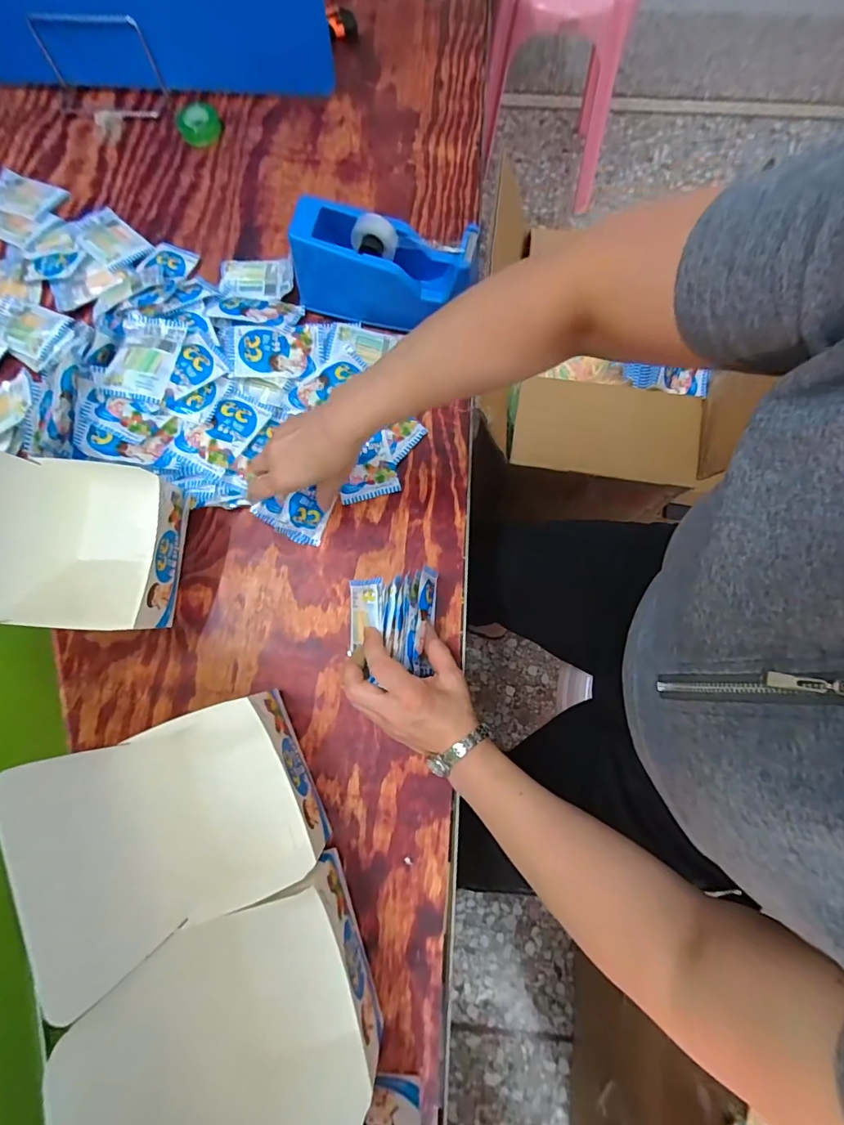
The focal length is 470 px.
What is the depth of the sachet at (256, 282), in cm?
57.2
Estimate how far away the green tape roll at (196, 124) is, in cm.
64.6
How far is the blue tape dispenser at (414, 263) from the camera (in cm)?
52.8
